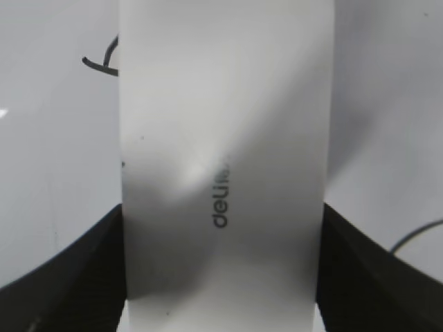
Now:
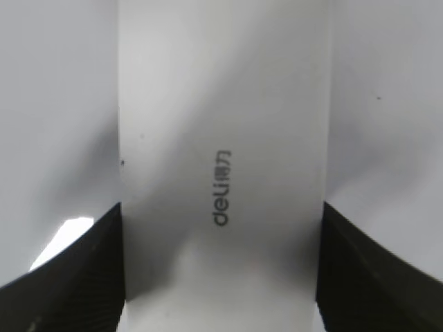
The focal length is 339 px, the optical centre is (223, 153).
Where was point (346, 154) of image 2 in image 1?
[412, 74]
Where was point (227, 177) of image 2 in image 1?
moved
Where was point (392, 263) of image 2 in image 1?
on the gripper
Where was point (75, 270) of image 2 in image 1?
on the gripper
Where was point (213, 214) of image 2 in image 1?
moved
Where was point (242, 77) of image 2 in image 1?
out of view
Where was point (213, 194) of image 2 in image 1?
moved
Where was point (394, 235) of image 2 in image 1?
out of view
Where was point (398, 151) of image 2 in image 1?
out of view
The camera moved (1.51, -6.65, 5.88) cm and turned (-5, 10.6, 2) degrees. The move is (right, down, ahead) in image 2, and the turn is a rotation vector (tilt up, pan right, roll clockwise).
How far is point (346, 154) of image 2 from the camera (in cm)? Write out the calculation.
Same point in image 1: (412, 74)
Lens distortion: small
Without the rotation = (412, 74) rotated by (5, -10.6, -2) degrees = (337, 44)
Disparity in y = 44 - 154 = -110 px
Pixels from centre = 44 - 153 = -109 px
Depth = (focal length * move down - pixels from centre * move ahead) / disparity = (339 * (-6.65) - (-109) * 5.88) / (-110) = (-2254.35 - (-640.92)) / (-110) = -1613.43 / (-110) = 14.7 cm
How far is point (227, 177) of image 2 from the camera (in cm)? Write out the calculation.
Same point in image 1: it moved, so can't triangulate
Estimated depth ~ 9.9 cm
